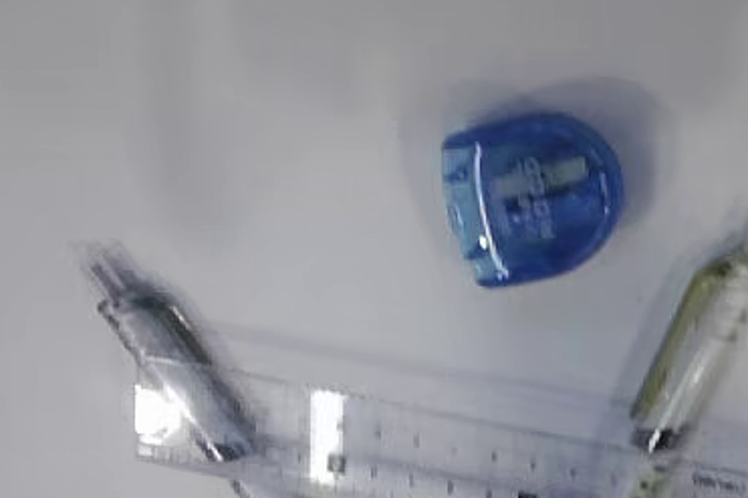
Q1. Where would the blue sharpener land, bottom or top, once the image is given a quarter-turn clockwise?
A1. bottom

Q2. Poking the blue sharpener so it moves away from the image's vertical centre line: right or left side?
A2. left

